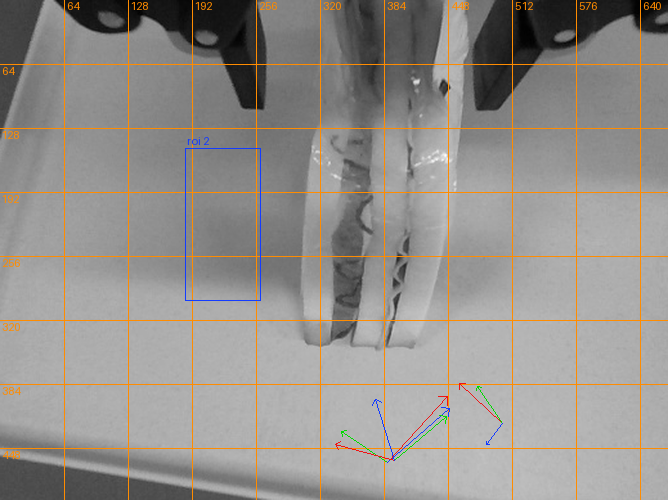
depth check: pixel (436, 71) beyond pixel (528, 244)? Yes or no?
No.

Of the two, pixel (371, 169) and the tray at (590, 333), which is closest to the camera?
Pixel (371, 169).

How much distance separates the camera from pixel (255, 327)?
21.1 centimetres.

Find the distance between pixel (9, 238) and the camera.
22.9 centimetres.

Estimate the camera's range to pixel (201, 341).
21.1 centimetres.

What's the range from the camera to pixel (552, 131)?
22.4 centimetres.

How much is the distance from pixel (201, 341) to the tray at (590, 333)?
16.0 centimetres.

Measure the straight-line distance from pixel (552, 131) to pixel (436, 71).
10.0 centimetres.

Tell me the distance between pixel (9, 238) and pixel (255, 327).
12.5 centimetres.

